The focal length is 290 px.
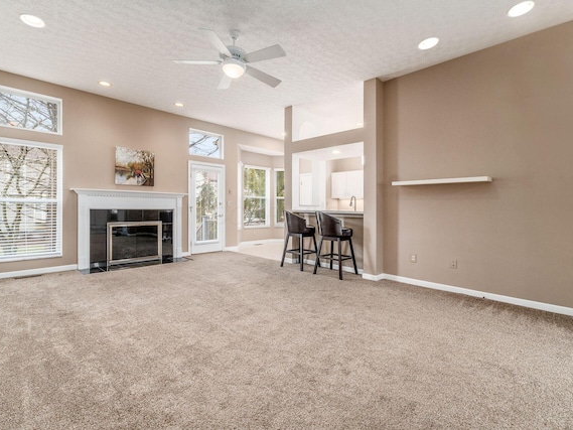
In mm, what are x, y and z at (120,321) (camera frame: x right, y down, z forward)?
(-1570, 1005, 2651)

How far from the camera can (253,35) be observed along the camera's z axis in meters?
3.27

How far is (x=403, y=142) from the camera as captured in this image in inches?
169

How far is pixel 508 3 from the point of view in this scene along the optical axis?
2784 millimetres

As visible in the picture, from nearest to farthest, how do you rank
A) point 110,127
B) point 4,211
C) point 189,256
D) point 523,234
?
1. point 523,234
2. point 4,211
3. point 110,127
4. point 189,256

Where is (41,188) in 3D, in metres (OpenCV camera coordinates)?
(-3.93, -0.42, 4.46)

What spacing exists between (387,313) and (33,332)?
3.25m

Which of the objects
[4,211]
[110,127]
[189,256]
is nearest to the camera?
[4,211]

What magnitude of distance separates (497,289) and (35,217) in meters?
6.58

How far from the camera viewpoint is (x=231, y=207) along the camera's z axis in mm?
7174

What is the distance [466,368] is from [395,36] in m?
3.32

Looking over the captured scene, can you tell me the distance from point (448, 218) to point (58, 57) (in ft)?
18.3

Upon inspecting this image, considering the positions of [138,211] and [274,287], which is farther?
[138,211]

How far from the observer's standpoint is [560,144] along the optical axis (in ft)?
10.3

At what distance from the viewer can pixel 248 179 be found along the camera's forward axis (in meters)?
8.53

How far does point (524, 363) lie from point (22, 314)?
4343mm

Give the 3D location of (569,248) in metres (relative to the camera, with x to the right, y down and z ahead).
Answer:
(2.91, 0.34, 3.10)

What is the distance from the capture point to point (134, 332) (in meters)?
2.42

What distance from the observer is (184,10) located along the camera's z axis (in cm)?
283

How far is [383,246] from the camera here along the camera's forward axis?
14.8 ft

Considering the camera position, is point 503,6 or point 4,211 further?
point 4,211

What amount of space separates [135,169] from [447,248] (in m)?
5.49
